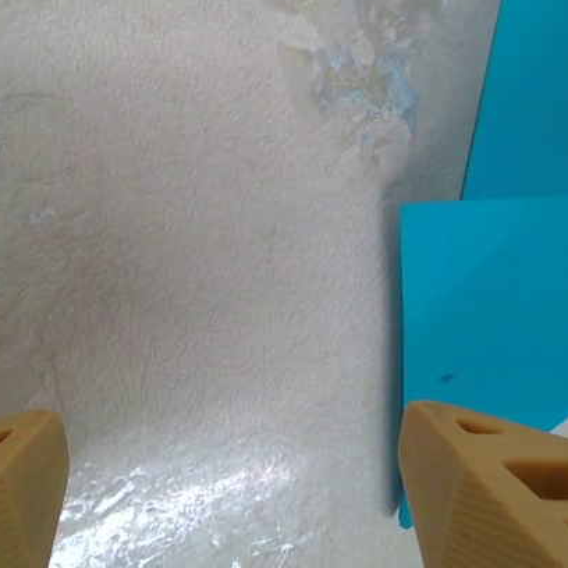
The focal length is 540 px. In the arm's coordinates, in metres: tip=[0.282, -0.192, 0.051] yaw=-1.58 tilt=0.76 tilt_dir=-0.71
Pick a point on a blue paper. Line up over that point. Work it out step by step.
Blue paper: at (494, 261)
Going straight down, the gripper lands at: (147, 393)
Gap right in the image: about 0.091 m
Gap up in the image: about 0.032 m
Image right, in the arm's axes = (cos(yaw), sin(yaw)) = (cos(-1.58), sin(-1.58)) = (-0.009, -1.000)
Image up, in the arm's axes = (-sin(yaw), cos(yaw)) = (1.000, -0.009)
Move = gap right * image right + gap up * image up = 0.091 * (-0.009, -1.000) + 0.032 * (1.000, -0.009) = (0.031, -0.091) m
New position = tip + move = (0.282, -0.192) + (0.031, -0.091) = (0.313, -0.283) m
Distance to move = sqrt(0.031^2 + (-0.091)^2) = 0.096 m
Lined up already (within 0.02 m)? 0.096 >= 0.02, so no
